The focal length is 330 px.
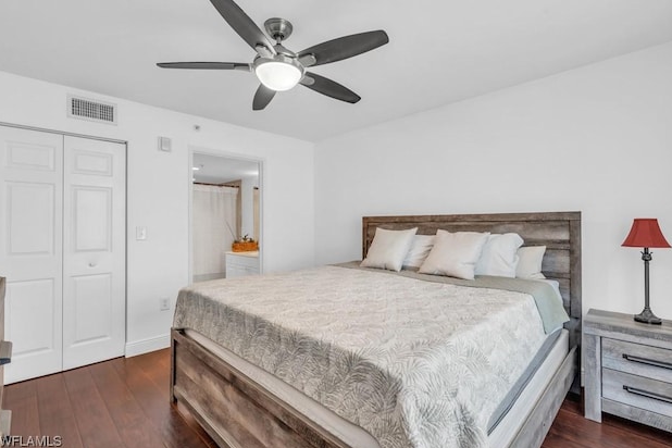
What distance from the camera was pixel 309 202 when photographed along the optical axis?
4.87m

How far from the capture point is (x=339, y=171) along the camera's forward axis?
4494 millimetres

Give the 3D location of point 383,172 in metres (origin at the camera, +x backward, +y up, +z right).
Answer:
(-3.96, 0.63, 0.57)

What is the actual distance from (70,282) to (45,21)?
2077mm

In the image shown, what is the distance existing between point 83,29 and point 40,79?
3.60ft

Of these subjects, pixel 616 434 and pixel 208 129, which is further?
pixel 208 129

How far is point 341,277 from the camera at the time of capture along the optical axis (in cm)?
268

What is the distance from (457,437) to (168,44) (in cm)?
270

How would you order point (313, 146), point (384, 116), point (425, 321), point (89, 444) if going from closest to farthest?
point (425, 321) < point (89, 444) < point (384, 116) < point (313, 146)

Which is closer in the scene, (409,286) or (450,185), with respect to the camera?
(409,286)

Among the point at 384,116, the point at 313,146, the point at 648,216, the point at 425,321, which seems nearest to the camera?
the point at 425,321

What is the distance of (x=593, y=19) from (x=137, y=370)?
423 cm

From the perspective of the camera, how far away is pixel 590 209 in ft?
8.23

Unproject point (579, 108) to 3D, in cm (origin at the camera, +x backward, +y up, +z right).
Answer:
(-256, 91, 191)

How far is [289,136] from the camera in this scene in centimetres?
453

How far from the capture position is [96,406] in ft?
7.43

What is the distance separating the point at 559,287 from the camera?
102 inches

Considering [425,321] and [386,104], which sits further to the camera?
[386,104]

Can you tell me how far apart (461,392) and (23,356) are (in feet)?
11.2

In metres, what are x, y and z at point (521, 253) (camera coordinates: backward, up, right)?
(-2.67, -0.24, 1.51)

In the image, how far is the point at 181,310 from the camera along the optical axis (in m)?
2.26

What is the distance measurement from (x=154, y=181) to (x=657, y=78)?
4.28m

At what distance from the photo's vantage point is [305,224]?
15.7 ft
